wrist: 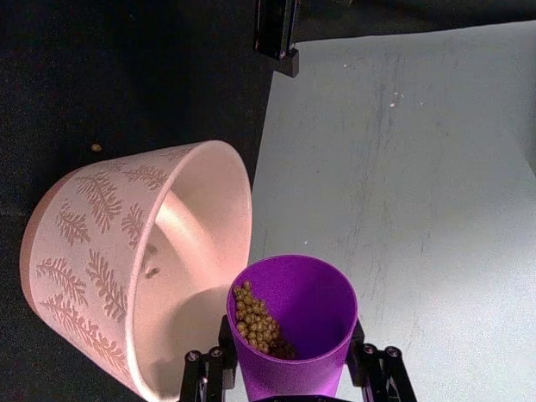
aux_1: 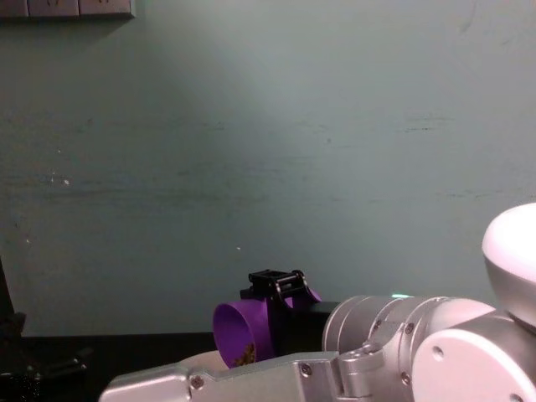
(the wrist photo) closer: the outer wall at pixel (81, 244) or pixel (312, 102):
outer wall at pixel (81, 244)
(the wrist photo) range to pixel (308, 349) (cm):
16.8
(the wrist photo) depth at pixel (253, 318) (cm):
15.8
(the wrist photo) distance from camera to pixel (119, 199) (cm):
13.6
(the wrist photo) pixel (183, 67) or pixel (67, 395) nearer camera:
pixel (67, 395)
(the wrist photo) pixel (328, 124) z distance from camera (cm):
76.2
